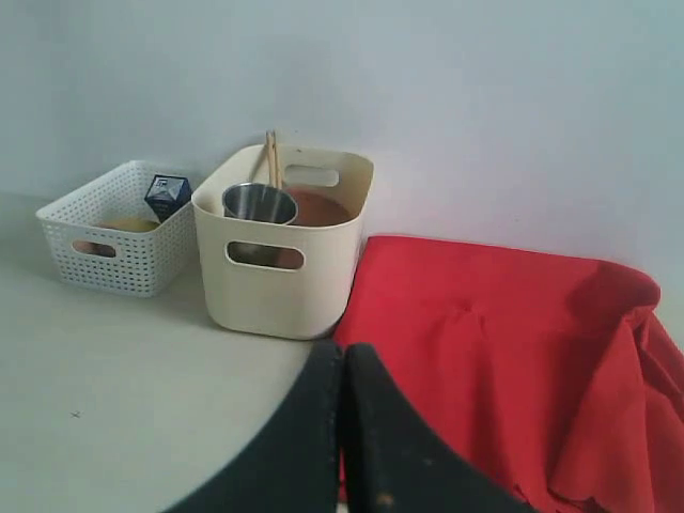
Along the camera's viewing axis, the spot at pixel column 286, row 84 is 0.683 m out.
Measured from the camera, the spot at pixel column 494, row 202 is 0.692 m away.
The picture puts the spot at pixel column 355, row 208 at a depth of 0.674 m.
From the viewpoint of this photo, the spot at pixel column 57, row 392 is 0.479 m away.
